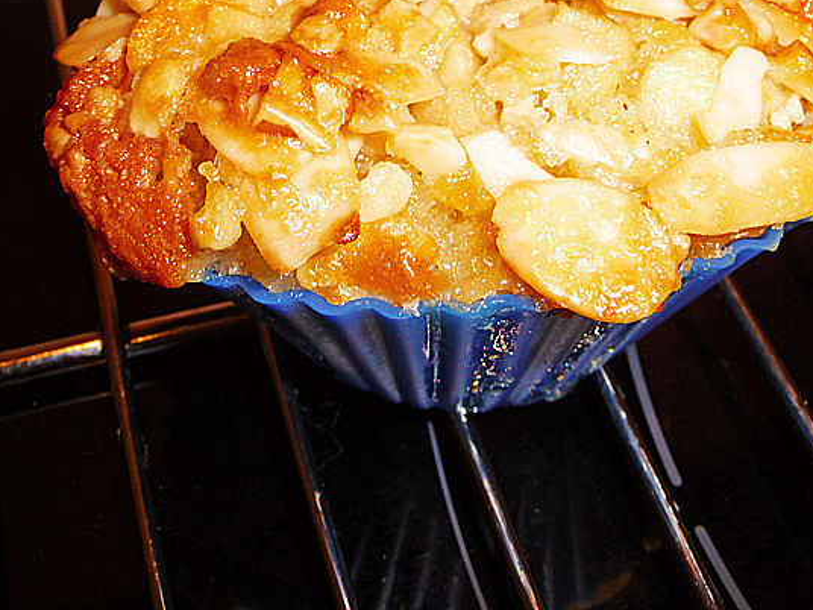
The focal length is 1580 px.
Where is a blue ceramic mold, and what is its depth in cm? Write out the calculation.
Location: (467, 337)
Endpoints: (208, 282), (795, 223)
Span in pixels = sqrt((795 - 208)^2 + (282 - 223)^2) = 590 px
Real span ≈ 6.2 cm
Distance = focal length * real span / span in pixels = 1580 * 6.2 / 590 = 16.6 cm
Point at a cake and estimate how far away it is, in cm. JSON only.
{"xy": [457, 69], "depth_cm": 16.2}
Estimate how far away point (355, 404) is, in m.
0.188
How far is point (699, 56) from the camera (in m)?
0.163
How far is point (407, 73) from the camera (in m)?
0.158
